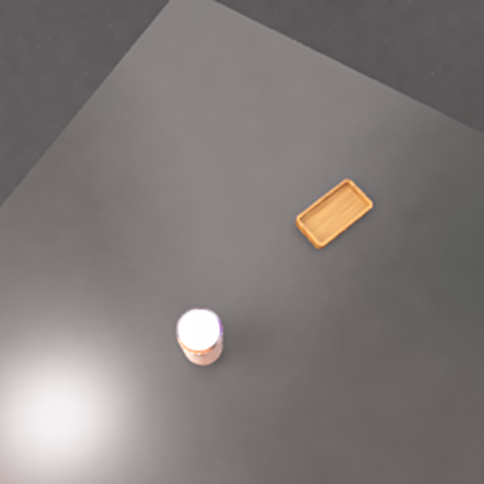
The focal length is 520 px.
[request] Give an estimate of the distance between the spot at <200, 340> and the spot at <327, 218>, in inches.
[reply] 12
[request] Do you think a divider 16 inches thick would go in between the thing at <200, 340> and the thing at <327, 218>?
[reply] Nope
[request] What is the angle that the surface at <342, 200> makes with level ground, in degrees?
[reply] 0
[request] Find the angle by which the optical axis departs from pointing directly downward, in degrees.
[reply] 19
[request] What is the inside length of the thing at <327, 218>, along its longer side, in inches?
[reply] 4
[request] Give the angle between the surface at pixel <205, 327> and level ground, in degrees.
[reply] 0
